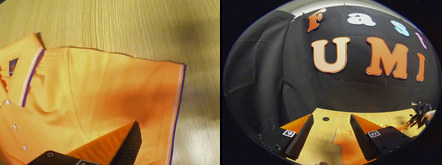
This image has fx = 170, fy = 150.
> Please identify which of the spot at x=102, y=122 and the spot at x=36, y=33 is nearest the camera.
The spot at x=102, y=122 is closest.
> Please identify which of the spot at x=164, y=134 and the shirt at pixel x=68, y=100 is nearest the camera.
The spot at x=164, y=134 is closest.
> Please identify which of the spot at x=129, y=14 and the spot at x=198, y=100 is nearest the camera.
The spot at x=198, y=100 is closest.
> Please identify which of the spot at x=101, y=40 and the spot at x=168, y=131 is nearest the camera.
The spot at x=168, y=131 is closest.
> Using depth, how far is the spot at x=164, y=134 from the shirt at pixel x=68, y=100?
Close to 12.6 centimetres.
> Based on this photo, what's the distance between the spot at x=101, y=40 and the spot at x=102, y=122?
Roughly 11.2 centimetres in a straight line.
